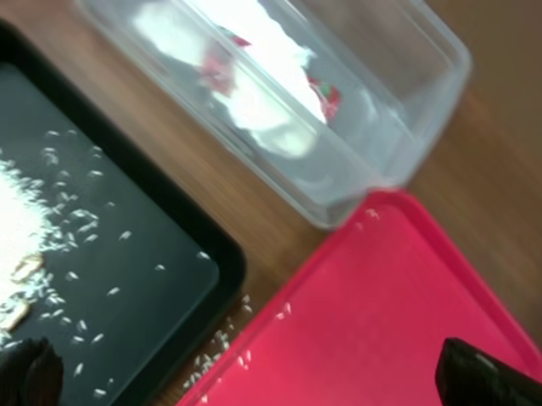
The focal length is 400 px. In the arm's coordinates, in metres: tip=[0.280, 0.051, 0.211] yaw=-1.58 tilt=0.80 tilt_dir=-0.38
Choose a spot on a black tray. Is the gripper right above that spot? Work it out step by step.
Black tray: at (155, 320)
Where the gripper would land: (140, 338)
Offset right in the picture ≈ 0.011 m
Offset up in the picture ≈ 0.014 m
Picture right, in the arm's axes = (cos(yaw), sin(yaw)) = (cos(-1.58), sin(-1.58)) = (-0.009, -1.000)
Picture up, in the arm's axes = (-sin(yaw), cos(yaw)) = (1.000, -0.009)
Move = offset right · picture right + offset up · picture up = 0.011 · (-0.009, -1.000) + 0.014 · (1.000, -0.009) = (0.014, -0.011) m
Goal = tip + move = (0.280, 0.051) + (0.014, -0.011) = (0.294, 0.040) m
Distance to move = √(0.014² + (-0.011)²) = 0.018 m
Lined up (within 0.02 m)? 0.018 < 0.02, so yes
